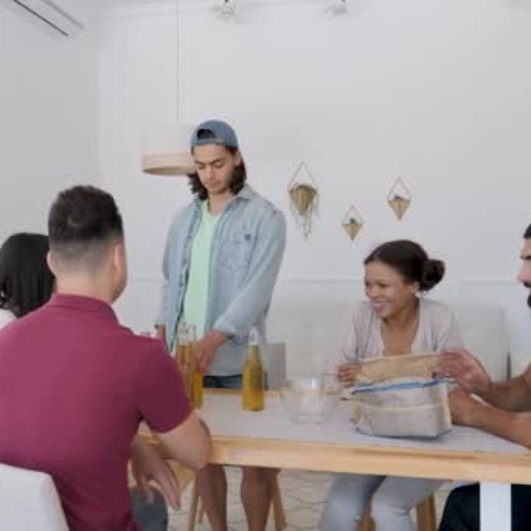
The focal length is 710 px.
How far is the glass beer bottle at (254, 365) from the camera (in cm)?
167.0
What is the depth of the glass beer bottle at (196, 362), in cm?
169.5
